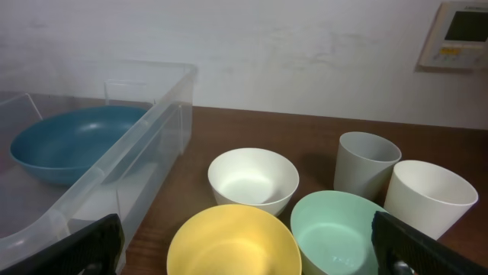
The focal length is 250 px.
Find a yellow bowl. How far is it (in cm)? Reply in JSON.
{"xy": [232, 241], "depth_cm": 27.9}
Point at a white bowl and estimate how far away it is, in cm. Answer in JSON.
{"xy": [253, 175], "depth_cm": 38.0}
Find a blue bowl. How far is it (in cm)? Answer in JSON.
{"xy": [59, 146], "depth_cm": 40.2}
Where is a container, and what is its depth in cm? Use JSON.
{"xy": [126, 84], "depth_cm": 46.3}
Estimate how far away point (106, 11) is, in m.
0.544
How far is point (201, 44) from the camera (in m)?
0.559
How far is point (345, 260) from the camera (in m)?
0.271
